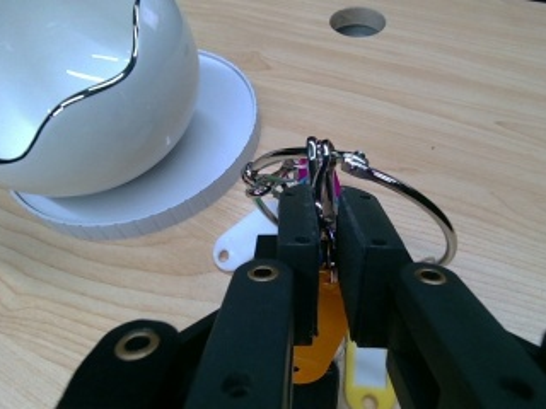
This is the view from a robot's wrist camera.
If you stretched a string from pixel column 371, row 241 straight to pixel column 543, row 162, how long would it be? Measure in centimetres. Around 21.0 centimetres.
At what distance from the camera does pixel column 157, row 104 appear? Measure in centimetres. Around 17.4 centimetres.
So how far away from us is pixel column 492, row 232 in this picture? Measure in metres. Around 0.198 metres.
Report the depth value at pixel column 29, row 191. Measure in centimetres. Around 18.7 centimetres.
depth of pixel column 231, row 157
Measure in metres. Around 0.229 metres.
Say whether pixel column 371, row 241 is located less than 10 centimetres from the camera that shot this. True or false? True.
